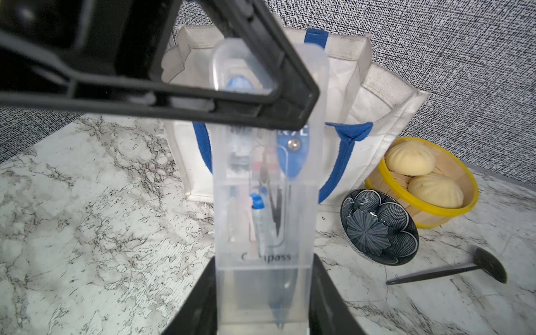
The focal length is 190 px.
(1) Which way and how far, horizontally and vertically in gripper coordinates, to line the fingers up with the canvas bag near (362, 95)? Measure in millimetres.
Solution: The alignment correction needed for the canvas bag near (362, 95) in the gripper's frame is 140 mm right and 48 mm up.
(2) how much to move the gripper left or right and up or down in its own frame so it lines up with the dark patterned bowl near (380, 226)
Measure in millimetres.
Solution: The gripper should go 209 mm right and 156 mm down.
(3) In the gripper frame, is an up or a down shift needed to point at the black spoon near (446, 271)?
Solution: In the gripper's frame, the vertical direction toward the black spoon near (446, 271) is down.
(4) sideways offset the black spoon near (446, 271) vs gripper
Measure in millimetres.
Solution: 303 mm right, more or less.
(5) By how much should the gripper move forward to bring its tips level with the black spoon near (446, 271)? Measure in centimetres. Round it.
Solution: About 14 cm.
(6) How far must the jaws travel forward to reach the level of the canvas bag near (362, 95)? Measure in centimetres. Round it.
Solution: Something like 21 cm.
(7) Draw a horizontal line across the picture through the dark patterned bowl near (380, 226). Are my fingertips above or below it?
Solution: The fingertips appear below the dark patterned bowl near (380, 226) in the picture.
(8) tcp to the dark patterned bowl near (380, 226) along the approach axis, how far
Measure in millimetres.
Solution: Looks like 190 mm.
